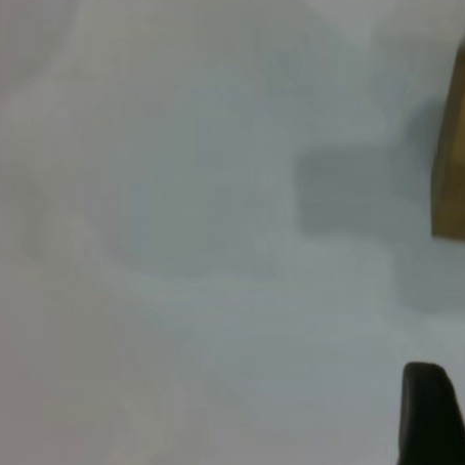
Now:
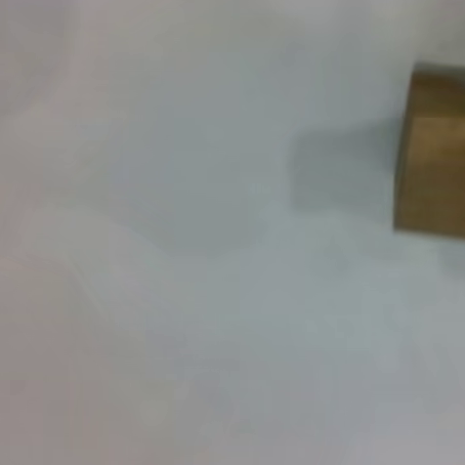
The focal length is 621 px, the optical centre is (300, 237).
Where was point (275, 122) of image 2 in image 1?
[293, 112]
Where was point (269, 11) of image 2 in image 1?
out of view
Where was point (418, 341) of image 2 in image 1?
[454, 364]
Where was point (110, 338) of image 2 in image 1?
[108, 352]
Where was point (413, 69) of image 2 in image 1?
[459, 48]
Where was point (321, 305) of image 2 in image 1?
[344, 321]
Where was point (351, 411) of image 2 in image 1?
[376, 437]
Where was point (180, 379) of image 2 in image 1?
[186, 398]
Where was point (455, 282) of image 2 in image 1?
out of view
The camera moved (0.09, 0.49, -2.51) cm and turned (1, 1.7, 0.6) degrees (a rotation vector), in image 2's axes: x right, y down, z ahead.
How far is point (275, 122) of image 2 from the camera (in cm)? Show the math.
Match in image 1: (293, 112)
Lens distortion: small
With the camera's turn undone = (293, 112) rotated by (-1, -1.7, -0.6) degrees = (273, 123)
Shift in x = 273 - 275 = -2 px, too small to triangulate
Estimated depth ≈ 17.6 cm
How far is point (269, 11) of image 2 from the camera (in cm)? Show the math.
Match in image 1: out of view, so can't triangulate
Estimated depth ≈ 16.0 cm
